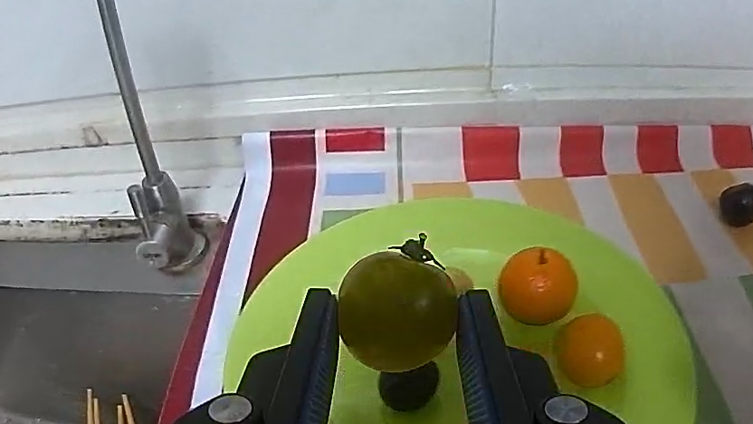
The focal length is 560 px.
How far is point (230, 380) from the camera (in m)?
0.230
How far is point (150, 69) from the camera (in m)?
0.377
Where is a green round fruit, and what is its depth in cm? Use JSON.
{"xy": [395, 299], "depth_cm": 11.7}
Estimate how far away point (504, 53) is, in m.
0.384
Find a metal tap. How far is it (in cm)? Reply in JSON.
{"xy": [168, 237], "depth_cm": 31.7}
